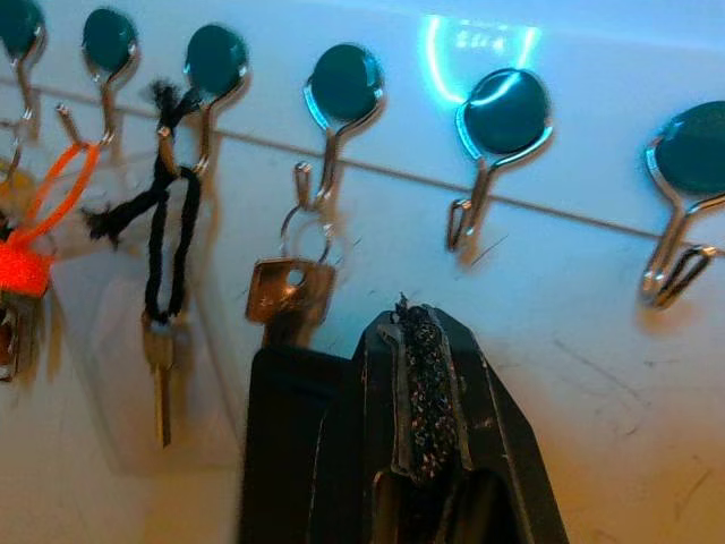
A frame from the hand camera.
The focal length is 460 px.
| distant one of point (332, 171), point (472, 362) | Point (332, 171) |
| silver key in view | Yep |
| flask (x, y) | Flask not visible |
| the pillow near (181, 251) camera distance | Not in this picture |
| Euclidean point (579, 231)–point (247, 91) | 9.3 centimeters |
